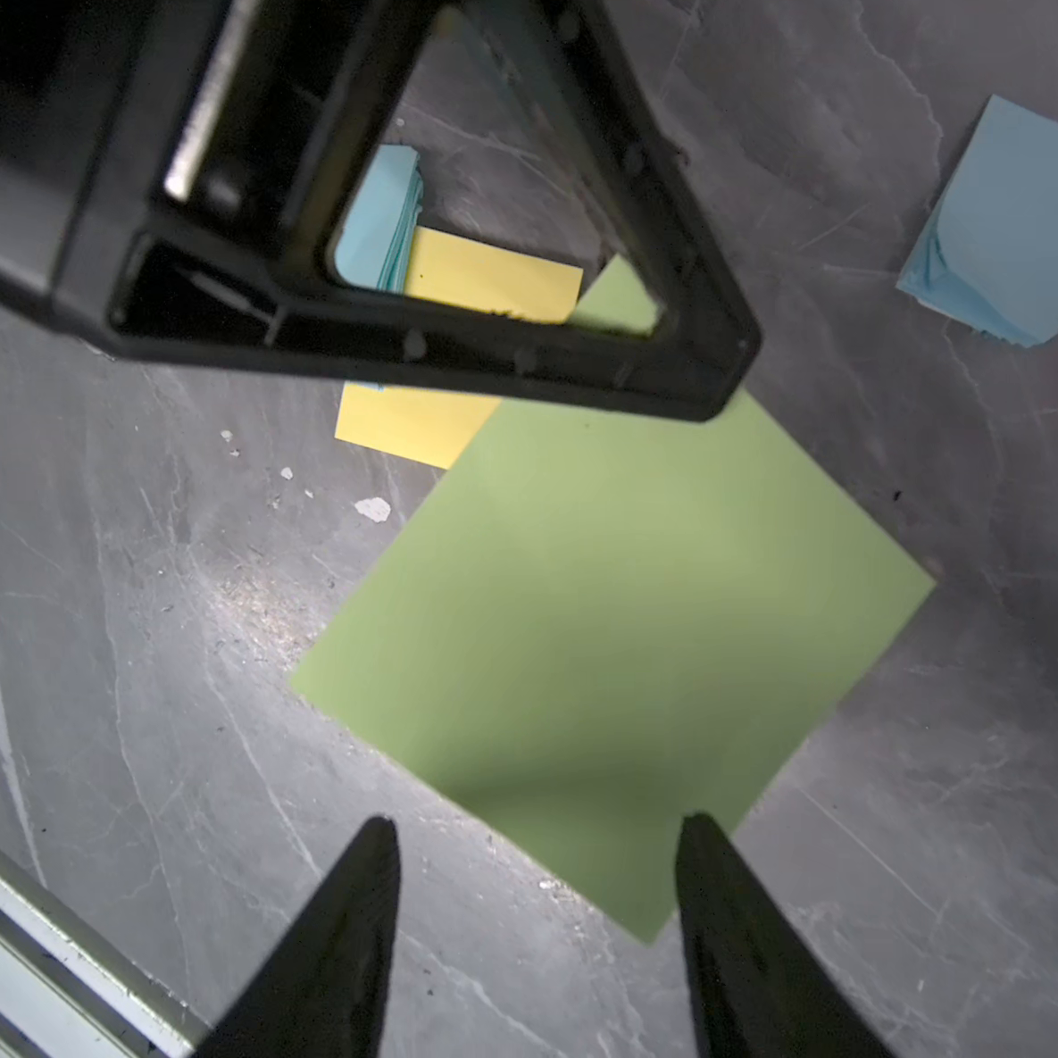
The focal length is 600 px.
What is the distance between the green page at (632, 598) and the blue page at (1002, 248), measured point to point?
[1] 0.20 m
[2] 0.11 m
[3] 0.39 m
1
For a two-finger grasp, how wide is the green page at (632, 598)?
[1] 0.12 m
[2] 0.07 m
2
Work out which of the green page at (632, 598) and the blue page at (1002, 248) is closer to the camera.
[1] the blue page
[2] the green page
2
